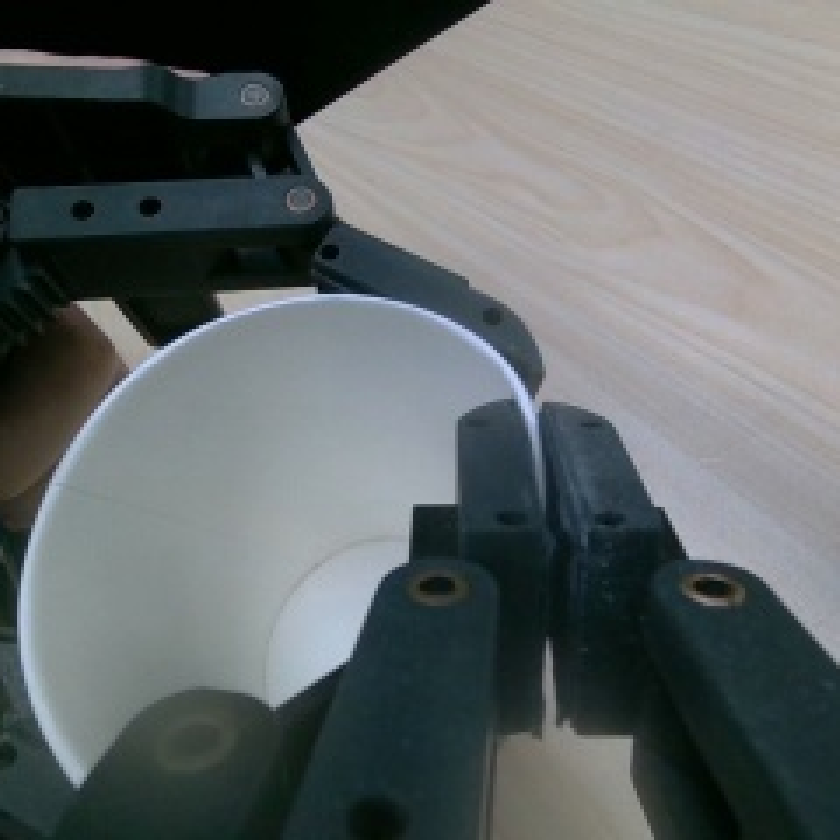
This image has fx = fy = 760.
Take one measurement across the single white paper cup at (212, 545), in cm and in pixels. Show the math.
Actual size ≈ 6.6 cm
Endpoints: (53, 750), (401, 303)
Size in pixels = √((401 - 53)² + (750 - 303)²) = 566 px
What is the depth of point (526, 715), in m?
0.08
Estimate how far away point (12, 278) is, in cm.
11.8
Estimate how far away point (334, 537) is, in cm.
13.8
